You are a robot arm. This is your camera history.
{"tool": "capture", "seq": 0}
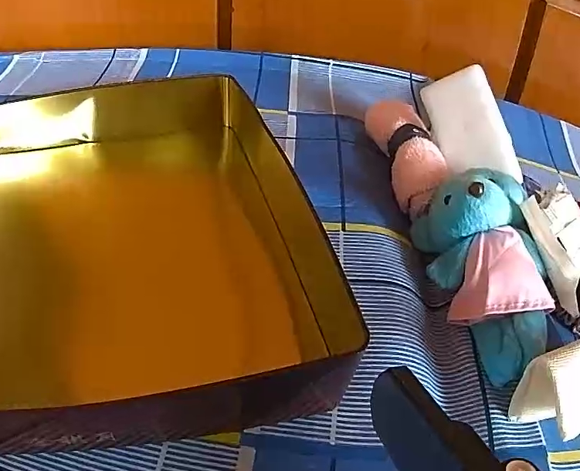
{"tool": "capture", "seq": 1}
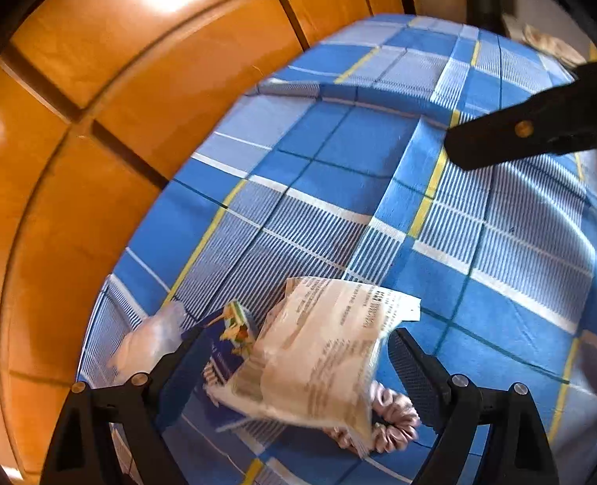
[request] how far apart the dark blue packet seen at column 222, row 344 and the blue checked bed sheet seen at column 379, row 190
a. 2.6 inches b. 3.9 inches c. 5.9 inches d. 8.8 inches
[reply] c.
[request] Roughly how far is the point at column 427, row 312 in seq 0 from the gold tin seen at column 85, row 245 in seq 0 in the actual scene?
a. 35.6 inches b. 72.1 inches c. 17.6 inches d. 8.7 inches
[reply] d.
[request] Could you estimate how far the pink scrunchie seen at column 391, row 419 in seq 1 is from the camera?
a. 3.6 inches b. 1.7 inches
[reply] a.
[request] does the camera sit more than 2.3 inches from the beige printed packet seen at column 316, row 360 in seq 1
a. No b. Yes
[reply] b.
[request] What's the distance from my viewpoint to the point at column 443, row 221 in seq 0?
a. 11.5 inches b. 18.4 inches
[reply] a.
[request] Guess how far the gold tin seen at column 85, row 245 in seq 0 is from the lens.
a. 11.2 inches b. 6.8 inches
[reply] a.
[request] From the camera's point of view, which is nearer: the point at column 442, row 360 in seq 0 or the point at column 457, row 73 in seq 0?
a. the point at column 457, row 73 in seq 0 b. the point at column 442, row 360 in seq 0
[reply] b.
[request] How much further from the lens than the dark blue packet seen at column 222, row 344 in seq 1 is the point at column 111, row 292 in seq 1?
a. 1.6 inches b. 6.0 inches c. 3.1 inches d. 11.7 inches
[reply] c.
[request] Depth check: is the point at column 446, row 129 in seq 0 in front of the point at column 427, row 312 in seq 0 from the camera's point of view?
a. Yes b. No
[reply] b.
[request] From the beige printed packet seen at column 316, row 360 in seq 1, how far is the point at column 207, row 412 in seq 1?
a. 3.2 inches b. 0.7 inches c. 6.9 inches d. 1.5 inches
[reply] a.
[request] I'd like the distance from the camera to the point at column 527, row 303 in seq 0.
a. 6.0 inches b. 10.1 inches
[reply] b.
